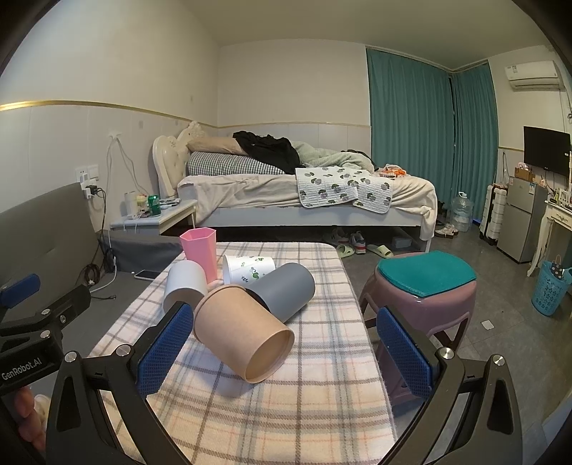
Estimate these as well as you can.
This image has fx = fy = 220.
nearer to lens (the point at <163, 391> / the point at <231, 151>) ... The point at <163, 391>
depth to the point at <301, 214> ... 147 cm
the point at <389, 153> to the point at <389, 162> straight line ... 13 cm
